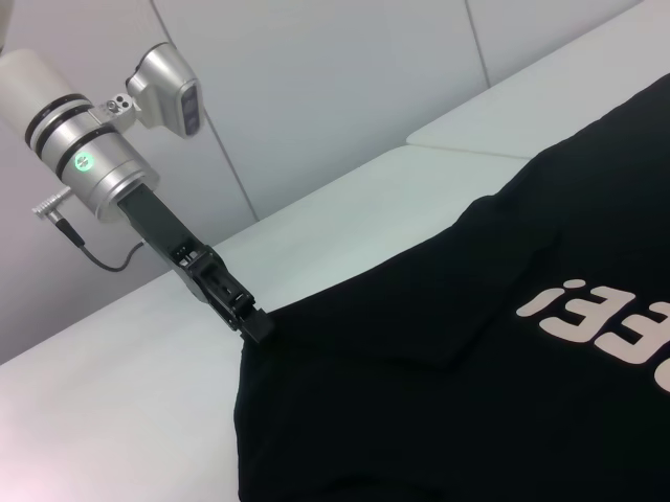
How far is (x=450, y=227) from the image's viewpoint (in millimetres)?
556

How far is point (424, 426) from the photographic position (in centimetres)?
35.6

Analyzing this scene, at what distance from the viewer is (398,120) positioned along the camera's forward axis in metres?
0.901

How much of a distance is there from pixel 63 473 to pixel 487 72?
2.496ft

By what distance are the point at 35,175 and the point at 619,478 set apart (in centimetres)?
68.0

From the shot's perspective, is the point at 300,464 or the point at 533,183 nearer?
the point at 300,464

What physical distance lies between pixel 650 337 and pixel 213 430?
0.283m

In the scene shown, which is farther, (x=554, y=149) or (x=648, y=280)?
(x=554, y=149)

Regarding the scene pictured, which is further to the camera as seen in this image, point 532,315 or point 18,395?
point 18,395

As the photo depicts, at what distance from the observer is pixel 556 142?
25.55 inches

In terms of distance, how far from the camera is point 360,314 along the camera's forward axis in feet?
1.587

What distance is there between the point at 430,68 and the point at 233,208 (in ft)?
1.121

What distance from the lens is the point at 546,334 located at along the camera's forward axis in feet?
1.268

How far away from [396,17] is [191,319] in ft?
1.647

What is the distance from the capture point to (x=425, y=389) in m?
0.384

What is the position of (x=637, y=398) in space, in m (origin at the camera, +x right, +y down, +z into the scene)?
(0.146, 0.073, 0.317)

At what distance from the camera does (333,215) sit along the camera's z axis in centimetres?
71.3

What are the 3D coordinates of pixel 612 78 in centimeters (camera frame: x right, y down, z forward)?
(31.9, -20.4, 75.2)

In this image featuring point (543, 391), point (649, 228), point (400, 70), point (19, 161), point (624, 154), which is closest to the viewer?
point (543, 391)

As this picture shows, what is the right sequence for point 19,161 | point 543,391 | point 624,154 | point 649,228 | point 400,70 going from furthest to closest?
point 400,70 > point 19,161 > point 624,154 > point 649,228 > point 543,391

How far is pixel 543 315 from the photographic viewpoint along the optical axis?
15.88 inches

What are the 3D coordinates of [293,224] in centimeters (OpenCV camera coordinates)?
(-5.6, -3.2, 73.8)

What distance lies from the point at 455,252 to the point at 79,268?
491 millimetres
